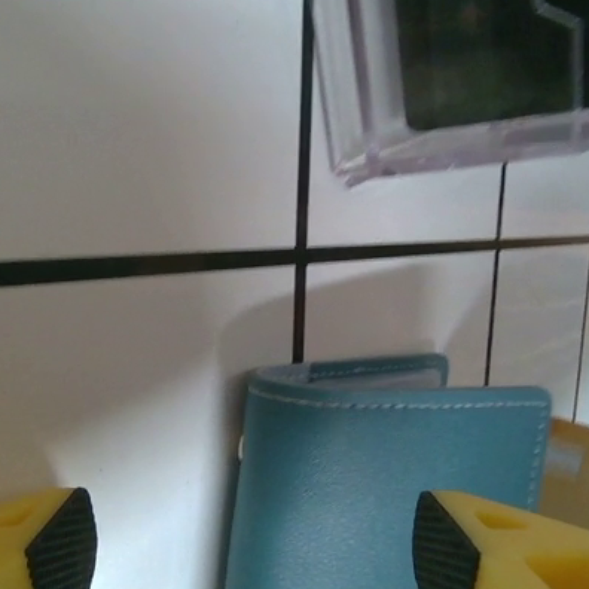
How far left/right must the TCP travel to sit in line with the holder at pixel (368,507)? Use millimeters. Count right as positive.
23
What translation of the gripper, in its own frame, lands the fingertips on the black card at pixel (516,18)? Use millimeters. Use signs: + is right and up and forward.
52, 71, 60
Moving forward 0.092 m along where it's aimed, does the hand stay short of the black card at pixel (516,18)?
Nope.
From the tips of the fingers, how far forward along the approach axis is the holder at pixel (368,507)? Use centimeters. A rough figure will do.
2
